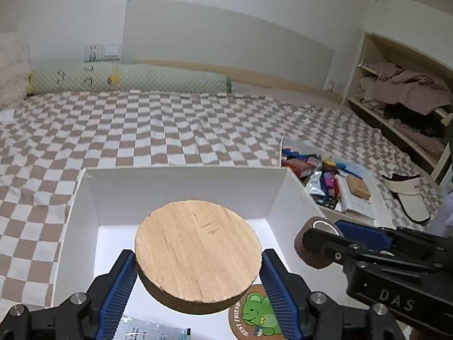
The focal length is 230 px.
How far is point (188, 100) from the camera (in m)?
0.804
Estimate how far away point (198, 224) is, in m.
0.122
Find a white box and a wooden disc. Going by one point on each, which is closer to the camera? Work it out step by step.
White box: at (176, 182), depth ≈ 31.5 cm
Wooden disc: at (198, 259), depth ≈ 10.5 cm
Depths: 10.5 < 31.5
Closer: wooden disc
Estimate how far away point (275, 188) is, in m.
0.361
